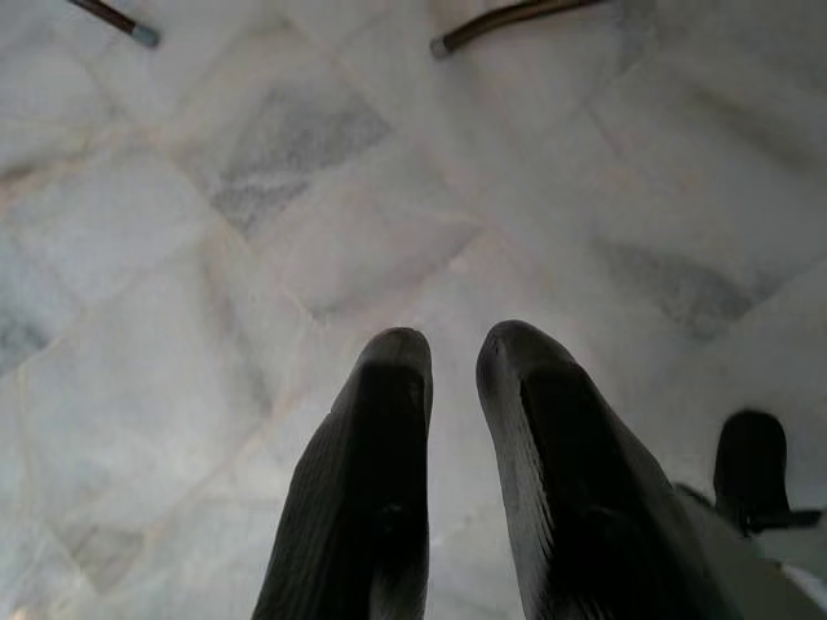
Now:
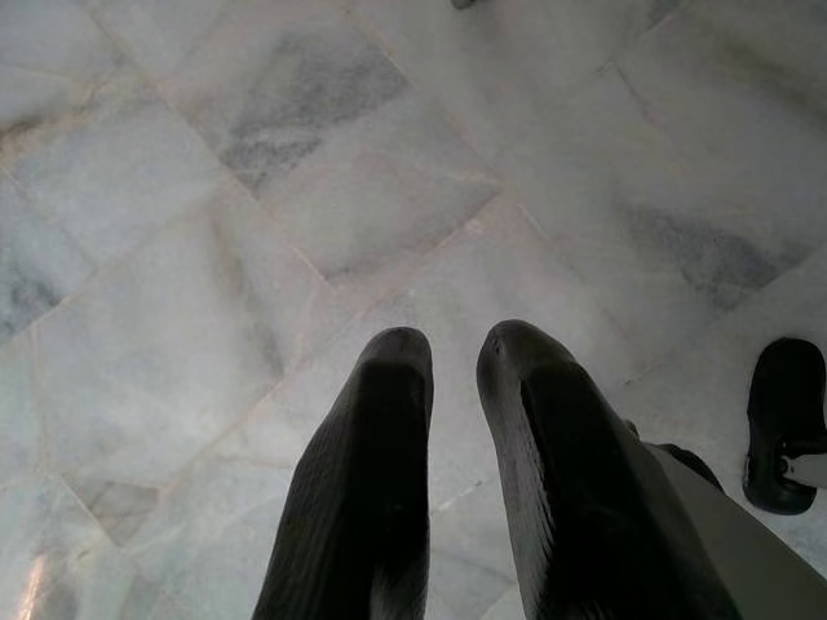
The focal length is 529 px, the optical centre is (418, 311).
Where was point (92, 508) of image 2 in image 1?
[76, 555]
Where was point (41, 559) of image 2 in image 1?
[22, 612]
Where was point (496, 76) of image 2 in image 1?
[476, 121]
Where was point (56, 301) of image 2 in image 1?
[44, 343]
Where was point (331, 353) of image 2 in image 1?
[319, 391]
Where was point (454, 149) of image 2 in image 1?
[437, 190]
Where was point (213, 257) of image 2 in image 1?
[203, 298]
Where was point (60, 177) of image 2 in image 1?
[52, 222]
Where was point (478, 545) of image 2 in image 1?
[469, 584]
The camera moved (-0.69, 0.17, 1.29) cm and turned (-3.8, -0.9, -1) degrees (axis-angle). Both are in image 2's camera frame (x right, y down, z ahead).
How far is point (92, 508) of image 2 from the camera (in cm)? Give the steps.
Same point in image 1: (76, 555)
Lens distortion: small
Without the rotation = (76, 555) rotated by (3.8, 0.9, 1) degrees = (93, 506)
Shift in y = 506 − 508 = -2 px, too small to triangulate
Depth by eye ≈ 73.1 cm
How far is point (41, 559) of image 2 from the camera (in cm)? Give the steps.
Same point in image 1: (22, 612)
Lens distortion: small
Without the rotation = (22, 612) rotated by (3.8, 0.9, 1) degrees = (43, 558)
Shift in x = 43 − 41 = 2 px, too small to triangulate
Depth by eye ≈ 74.3 cm
